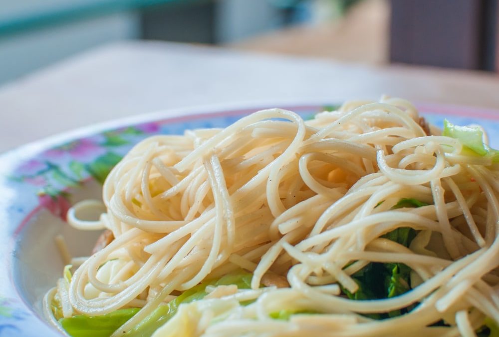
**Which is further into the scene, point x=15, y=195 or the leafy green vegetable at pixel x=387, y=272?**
Point x=15, y=195

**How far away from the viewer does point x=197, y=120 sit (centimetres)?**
41.7 centimetres

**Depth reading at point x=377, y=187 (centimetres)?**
28.5 centimetres

